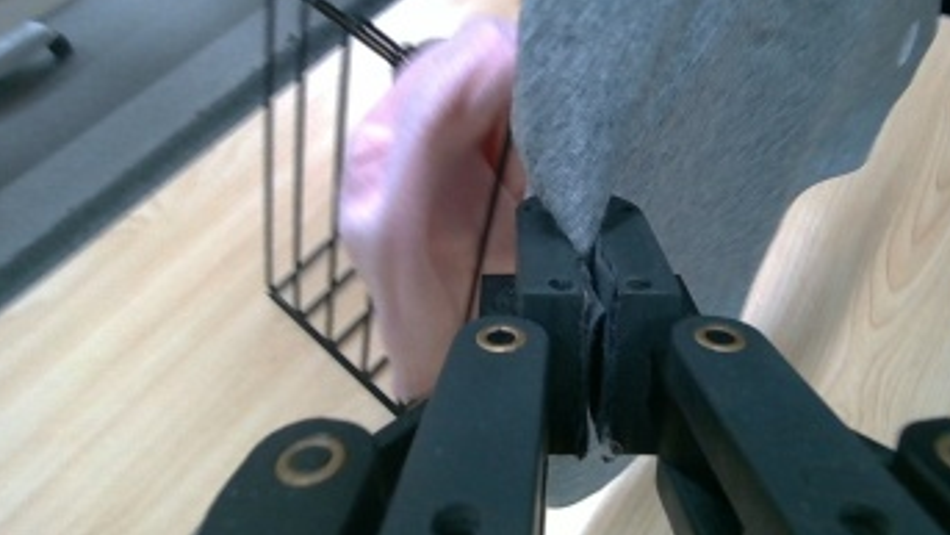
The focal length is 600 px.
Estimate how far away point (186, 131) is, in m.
1.368
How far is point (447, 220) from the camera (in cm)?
22.8
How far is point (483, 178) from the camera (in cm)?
22.7
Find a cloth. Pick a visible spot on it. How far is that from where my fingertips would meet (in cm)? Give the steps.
Where the fingertips would meet: pixel (561, 247), depth ≈ 11.4 cm
Cloth: pixel (425, 142), depth ≈ 20.5 cm
Ahead = object depth - fingertip depth = 20.5 - 11.4 = 9.1 cm
Right of the fingertips ≈ -3.9 cm
Down from the fingertips ≈ -3.0 cm
Straight-line distance = √(ahead² + right² + down²) = √(9.1² + (-3.9)² + (-3.0)²) = 10.3 cm
